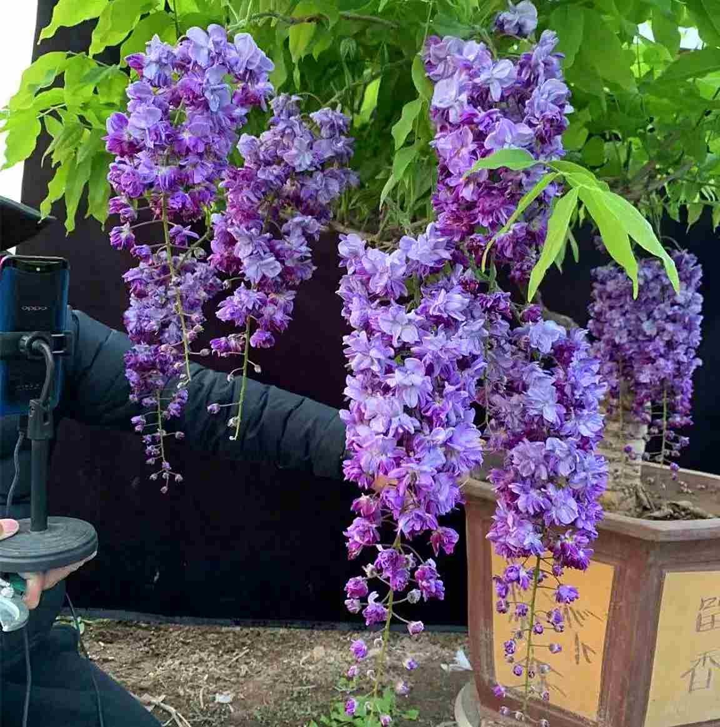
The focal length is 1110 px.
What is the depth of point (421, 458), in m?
0.80
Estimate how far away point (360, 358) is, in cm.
82.0
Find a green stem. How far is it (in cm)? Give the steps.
Pixel: (177, 291)
Endpoints: (162, 198), (190, 378)
Apparent size = sqrt((190 - 162)^2 + (378 - 198)^2) = 182 px
True size: about 16.0 cm
Distance from the camera = focal length * true size / apparent size = 1110 * 16.0 / 182 = 97.6 cm
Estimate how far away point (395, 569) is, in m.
0.85
